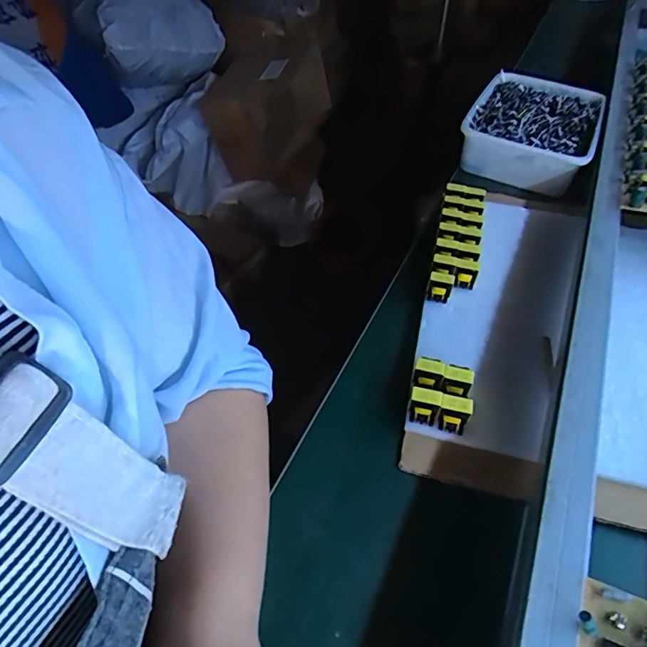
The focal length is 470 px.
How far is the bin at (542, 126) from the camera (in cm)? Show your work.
Opposite edges: (464, 117), (595, 150)
True size ≈ 17.7 cm
Size in the image = √((595 − 464)² + (150 − 117)²) = 135 px
Distance from the camera = focal length × true size / size in the image = 470 × 17.7 / 135 = 61.6 cm
